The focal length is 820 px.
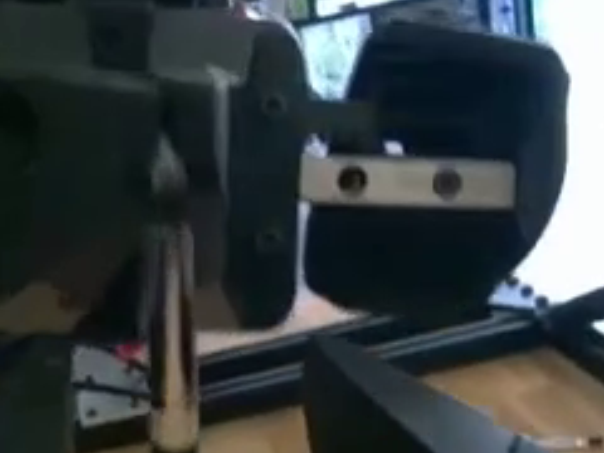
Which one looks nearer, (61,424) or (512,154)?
(61,424)

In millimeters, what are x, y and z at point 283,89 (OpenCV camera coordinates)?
(-4, -25, 150)

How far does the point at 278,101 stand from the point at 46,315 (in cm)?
5.8

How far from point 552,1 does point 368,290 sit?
4.686 m

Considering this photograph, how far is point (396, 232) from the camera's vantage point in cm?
18.4

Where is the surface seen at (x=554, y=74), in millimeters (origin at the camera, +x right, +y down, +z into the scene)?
(50, -31, 181)

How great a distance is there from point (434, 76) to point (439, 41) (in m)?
0.011

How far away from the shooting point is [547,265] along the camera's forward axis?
9.181 feet

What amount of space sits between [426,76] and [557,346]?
457 millimetres

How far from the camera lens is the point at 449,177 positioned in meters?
0.177

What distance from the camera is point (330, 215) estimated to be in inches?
7.05

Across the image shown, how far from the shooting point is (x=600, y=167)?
11.959 feet

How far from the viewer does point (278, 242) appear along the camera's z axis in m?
0.149

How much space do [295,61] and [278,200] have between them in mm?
25

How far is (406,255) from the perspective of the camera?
185 mm

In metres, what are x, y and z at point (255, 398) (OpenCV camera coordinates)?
(-0.034, 0.119, 0.569)

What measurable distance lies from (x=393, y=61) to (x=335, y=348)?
9.3cm

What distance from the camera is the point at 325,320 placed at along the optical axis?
0.656 m

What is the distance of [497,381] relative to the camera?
57.4 centimetres
